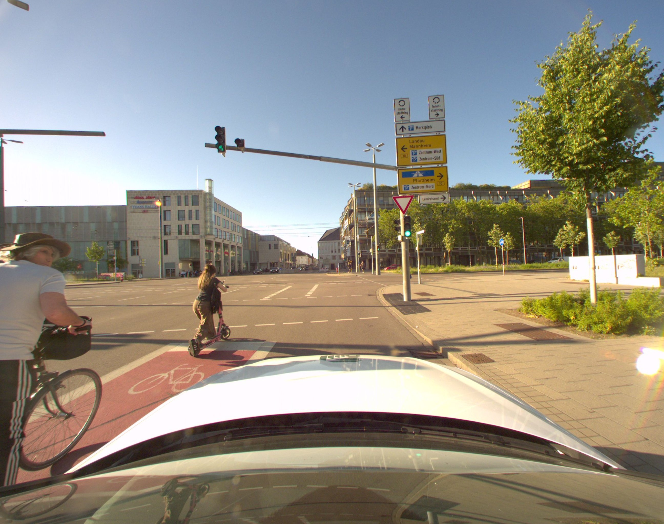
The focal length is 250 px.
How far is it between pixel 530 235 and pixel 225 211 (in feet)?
261

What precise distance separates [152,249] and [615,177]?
73497mm

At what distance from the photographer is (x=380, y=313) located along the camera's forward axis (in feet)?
24.3

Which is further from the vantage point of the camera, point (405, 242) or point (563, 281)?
point (405, 242)

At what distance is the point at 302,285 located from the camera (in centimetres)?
1815

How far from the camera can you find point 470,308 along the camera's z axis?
7343 millimetres

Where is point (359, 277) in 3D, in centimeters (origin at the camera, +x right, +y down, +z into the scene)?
(228, 168, 2434)

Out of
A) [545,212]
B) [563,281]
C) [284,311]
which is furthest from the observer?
[545,212]

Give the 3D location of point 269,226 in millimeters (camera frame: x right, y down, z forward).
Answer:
(-8775, -4436, 32319)

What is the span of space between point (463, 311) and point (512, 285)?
8047 mm

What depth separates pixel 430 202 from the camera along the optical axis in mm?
9471

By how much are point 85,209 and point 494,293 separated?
271ft

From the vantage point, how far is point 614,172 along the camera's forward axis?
540cm

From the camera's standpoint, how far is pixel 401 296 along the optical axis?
433 inches

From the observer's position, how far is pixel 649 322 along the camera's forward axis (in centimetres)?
485

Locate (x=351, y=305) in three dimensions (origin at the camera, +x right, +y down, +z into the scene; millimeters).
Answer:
(540, 1608, 8916)

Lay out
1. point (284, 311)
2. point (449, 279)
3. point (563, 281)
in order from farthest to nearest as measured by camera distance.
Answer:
point (449, 279), point (563, 281), point (284, 311)

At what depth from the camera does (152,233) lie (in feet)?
195

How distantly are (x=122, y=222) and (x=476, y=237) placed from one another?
89507mm

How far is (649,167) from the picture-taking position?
5.31 m

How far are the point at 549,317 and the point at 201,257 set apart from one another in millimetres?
66254

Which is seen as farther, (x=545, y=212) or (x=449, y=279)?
(x=545, y=212)
